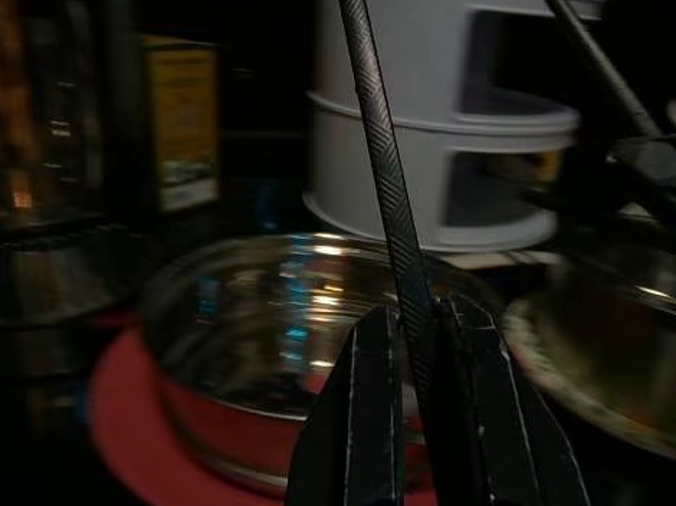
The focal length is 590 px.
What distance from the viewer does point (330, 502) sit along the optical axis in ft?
0.219

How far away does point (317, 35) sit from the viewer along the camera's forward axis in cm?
48.9

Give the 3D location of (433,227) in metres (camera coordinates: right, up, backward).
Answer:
(0.076, 0.020, -0.458)

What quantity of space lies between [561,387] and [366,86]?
0.845ft

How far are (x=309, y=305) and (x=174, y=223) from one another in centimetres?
22.6

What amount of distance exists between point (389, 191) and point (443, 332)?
0.089ft

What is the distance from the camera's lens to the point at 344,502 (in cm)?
6.5

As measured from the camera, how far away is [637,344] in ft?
0.916

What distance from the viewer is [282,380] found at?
299 millimetres

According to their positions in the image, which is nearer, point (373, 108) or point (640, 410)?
point (373, 108)

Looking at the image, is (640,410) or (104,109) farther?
(104,109)

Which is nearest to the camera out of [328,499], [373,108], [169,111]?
[328,499]

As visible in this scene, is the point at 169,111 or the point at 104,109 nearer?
the point at 104,109

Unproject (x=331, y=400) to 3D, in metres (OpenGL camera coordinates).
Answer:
(-0.001, -0.020, -0.081)

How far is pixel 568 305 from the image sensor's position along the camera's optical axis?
319 mm

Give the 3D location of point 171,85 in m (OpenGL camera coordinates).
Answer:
(-0.136, 0.138, -0.486)

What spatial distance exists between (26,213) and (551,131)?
0.373 m

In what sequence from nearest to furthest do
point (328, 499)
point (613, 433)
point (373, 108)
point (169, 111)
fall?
point (328, 499)
point (373, 108)
point (613, 433)
point (169, 111)

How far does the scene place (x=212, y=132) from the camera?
0.531 m

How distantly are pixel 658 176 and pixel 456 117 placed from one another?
272mm

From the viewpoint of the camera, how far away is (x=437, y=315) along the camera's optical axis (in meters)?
0.096

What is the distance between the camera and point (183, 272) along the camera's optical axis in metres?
0.305

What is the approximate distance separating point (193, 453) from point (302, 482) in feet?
0.624
